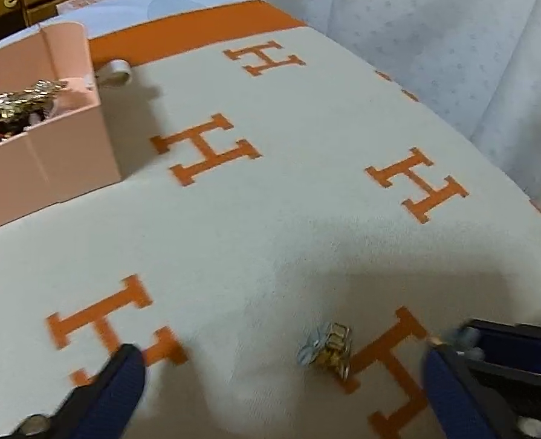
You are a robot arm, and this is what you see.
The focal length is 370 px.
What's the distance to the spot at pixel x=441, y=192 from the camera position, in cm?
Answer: 19.4 centimeters, roughly.
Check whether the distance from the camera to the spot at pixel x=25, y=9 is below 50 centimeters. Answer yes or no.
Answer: no
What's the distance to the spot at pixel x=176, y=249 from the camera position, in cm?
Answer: It's 15.9 centimeters away.
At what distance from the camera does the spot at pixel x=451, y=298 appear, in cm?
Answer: Estimated at 15.4 centimeters.
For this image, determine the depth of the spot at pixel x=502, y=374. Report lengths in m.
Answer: About 0.098 meters.
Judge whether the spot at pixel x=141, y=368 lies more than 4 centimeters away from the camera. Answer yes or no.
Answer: yes
